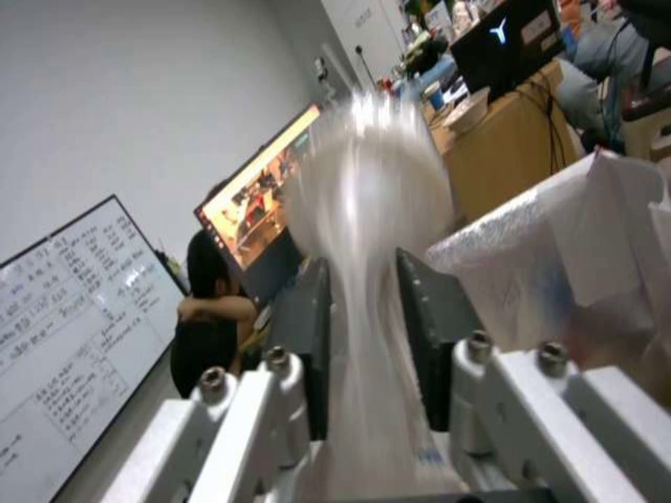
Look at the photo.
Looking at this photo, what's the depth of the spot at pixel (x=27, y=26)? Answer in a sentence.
The camera sees the spot at pixel (x=27, y=26) at a depth of 227.1 centimeters.
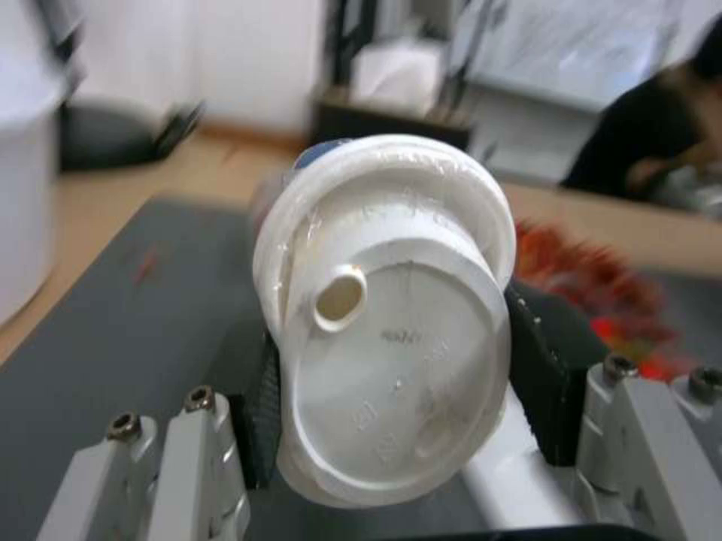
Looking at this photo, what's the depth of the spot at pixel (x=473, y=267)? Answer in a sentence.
The camera sees the spot at pixel (x=473, y=267) at a depth of 9.1 centimeters.
